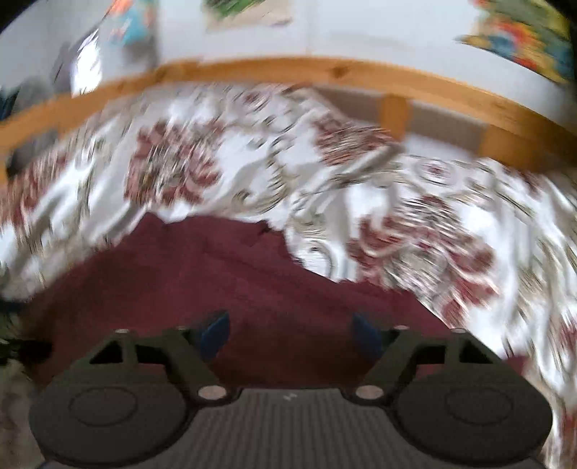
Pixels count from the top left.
What is the distance between the camera and the spot at (417, 66), in centimeters?
Answer:
36.4
How far does the camera sit from the spot at (324, 48), in centimeters?
Answer:
42.6
Which one is more in the foreground, the spot at (479, 125) or the spot at (156, 342)?
Answer:
spot at (156, 342)
is the spot at (91, 96) closer than 90 centimeters to the camera
Answer:
yep
How far back from the lens is the spot at (441, 191), in centimeters?
Answer:
30.1
How far does the camera sit from the spot at (496, 297), in centimeters?
Answer:
19.6
